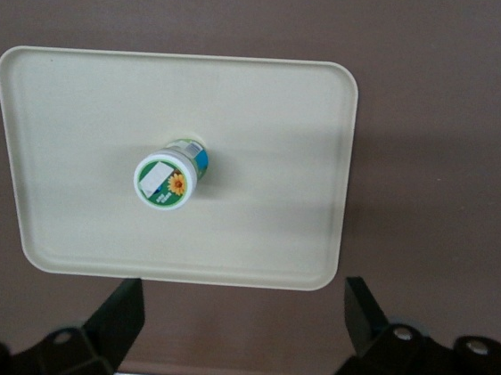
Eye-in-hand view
Prompt: Is the tray at (87, 112) right of the gripper or left of it?
Response: left

Prompt: How far does the tray at (87, 112) lie from the point of view of this shot (centimeters)?
Response: 37.9cm

Prompt: Looking at the wrist camera feed, what's the up/down separation between the tray at (87, 112) and the gripper's pointing line (centimeters)?
Response: up: 7.8cm

